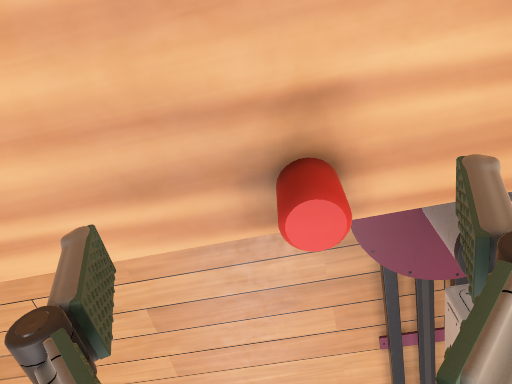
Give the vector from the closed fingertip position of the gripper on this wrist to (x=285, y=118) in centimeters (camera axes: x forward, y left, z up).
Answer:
(9.6, -1.3, 5.7)

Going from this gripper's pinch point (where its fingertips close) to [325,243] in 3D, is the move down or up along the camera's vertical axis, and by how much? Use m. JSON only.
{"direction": "down", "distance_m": 0.021}

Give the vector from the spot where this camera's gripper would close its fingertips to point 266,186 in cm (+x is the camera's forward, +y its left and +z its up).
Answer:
(11.9, -0.1, 1.4)

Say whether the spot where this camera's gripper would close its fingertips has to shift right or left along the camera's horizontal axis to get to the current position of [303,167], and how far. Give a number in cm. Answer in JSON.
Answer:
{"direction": "right", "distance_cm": 2.4}

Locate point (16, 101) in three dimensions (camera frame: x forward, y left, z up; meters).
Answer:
(0.251, 0.151, 0.057)

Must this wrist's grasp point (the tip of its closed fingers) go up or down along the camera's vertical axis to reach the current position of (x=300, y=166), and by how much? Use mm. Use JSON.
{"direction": "up", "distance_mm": 26}

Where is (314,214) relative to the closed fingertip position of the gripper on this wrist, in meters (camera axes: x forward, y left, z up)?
(0.071, -0.027, -0.003)

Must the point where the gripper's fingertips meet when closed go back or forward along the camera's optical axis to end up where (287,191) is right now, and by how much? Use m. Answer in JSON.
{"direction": "forward", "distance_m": 0.081}

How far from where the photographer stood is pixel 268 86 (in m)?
0.244

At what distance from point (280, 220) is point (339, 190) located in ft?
0.129

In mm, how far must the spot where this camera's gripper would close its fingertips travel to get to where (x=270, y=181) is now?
119

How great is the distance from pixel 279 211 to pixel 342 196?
3.8 cm

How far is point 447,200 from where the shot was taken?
0.918 feet

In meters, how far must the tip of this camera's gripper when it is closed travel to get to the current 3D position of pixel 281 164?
0.115

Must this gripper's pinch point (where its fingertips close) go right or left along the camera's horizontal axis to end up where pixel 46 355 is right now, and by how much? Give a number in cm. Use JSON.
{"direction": "left", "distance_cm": 6.3}

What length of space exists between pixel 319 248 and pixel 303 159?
0.200ft

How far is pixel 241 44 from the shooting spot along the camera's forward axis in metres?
0.233

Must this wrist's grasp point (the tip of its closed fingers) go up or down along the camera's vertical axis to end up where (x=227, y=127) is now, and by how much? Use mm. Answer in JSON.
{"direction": "up", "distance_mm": 52}

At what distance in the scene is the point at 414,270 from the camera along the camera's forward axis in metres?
0.952

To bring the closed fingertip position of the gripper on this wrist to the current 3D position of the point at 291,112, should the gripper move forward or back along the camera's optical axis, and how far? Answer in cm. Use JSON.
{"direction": "forward", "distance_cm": 9.4}
